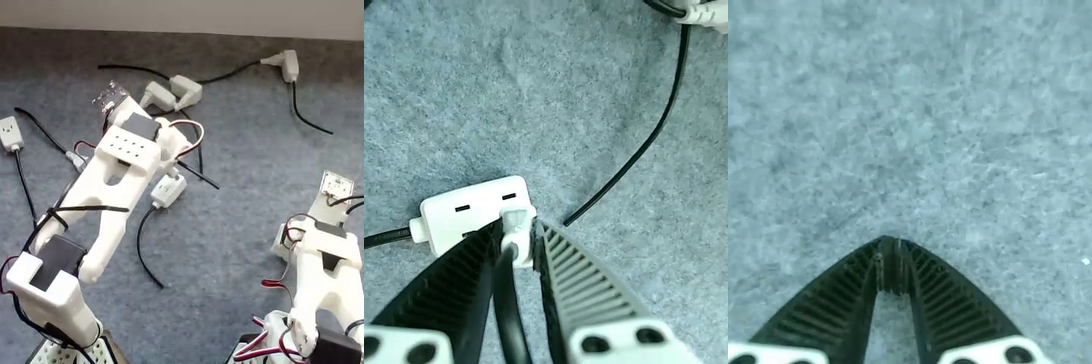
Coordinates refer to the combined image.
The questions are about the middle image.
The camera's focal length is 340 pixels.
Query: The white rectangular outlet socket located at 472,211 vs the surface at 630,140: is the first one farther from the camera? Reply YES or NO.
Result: NO
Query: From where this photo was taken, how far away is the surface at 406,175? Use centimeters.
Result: 15.9 cm
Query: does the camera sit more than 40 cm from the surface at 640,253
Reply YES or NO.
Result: NO
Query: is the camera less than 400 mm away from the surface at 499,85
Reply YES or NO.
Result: YES
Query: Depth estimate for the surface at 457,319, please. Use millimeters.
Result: 83 mm
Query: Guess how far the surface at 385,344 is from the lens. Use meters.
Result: 0.070 m
